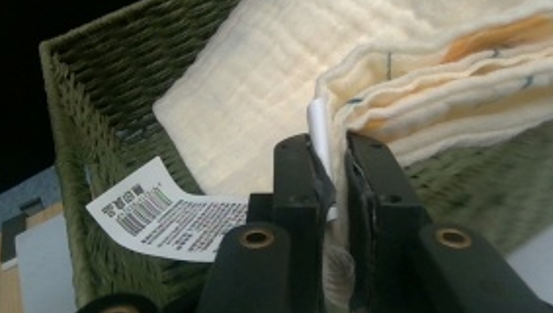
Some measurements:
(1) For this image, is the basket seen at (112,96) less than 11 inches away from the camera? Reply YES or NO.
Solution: NO.
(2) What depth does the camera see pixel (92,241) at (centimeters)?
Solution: 18.3
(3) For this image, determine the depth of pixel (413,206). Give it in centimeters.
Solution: 7.4
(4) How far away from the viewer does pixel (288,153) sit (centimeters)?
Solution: 9.7
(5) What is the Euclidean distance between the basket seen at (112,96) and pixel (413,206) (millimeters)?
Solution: 320
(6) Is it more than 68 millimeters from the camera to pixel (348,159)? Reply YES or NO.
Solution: YES.
